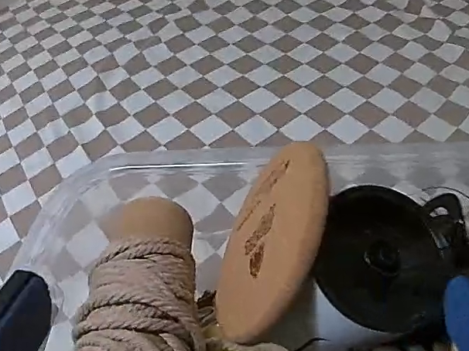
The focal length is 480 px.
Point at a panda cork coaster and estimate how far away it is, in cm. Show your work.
Position in the image: (276, 235)
Edge pixels: (238, 342), (309, 143)
Size in pixels = sqrt((309 - 238)^2 + (342 - 143)^2) = 211 px
Actual size ≈ 9.1 cm
Distance from the camera = focal length * actual size / size in pixels = 480 * 9.1 / 211 = 20.7 cm
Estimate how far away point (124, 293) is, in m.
0.193
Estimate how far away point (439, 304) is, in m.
0.173
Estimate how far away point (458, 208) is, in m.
0.232
